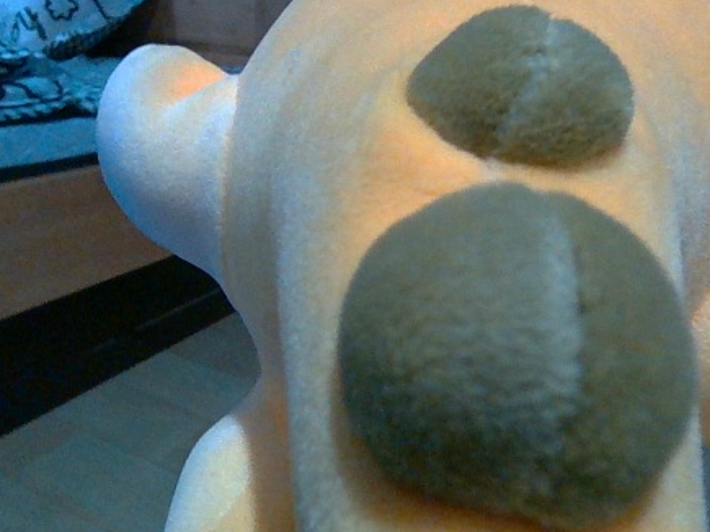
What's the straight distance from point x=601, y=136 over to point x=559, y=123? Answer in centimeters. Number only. 0.5
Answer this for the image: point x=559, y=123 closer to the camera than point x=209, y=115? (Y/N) Y
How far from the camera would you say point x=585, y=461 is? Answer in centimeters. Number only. 5.6
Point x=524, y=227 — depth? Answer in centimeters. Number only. 6.1
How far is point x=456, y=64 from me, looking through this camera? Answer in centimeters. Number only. 6.5
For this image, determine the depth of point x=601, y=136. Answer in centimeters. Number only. 6.3
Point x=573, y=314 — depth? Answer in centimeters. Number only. 5.9
